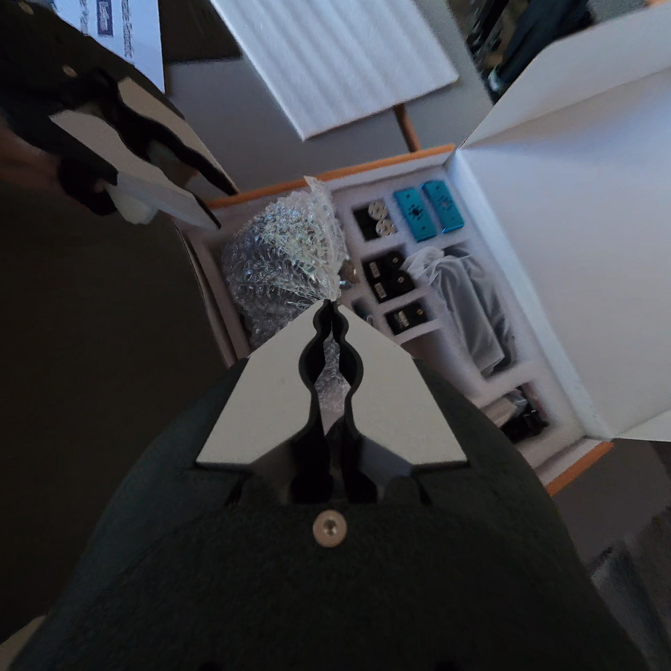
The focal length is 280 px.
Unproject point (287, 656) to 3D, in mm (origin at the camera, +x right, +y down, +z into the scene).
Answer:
(-6, 42, 37)

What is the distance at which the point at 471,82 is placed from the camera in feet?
1.456

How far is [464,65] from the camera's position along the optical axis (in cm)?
44.9

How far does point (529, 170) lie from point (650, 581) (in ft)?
5.953

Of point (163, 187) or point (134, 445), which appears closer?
point (163, 187)

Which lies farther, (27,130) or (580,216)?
(580,216)

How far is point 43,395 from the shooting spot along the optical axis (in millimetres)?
250

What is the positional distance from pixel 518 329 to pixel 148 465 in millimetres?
322

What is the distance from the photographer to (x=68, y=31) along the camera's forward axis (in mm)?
182

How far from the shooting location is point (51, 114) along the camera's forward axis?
0.166 meters

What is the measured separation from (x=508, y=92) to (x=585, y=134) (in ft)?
0.416

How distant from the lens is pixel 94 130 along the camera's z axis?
0.176 metres

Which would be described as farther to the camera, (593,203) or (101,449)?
(593,203)

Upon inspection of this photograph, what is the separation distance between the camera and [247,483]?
60mm

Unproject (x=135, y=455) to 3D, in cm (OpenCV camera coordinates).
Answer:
(-18.2, 10.9, 25.5)

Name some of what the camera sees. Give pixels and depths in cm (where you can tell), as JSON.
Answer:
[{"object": "bubble-wrap bag", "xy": [279, 254], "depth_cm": 19.1}, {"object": "clear plastic bag", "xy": [468, 301]}, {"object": "white foam sheet", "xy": [337, 62], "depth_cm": 39.2}, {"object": "white lid", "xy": [581, 217], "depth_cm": 28.8}]

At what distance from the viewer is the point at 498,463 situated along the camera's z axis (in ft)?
0.210

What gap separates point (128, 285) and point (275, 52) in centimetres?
36.3
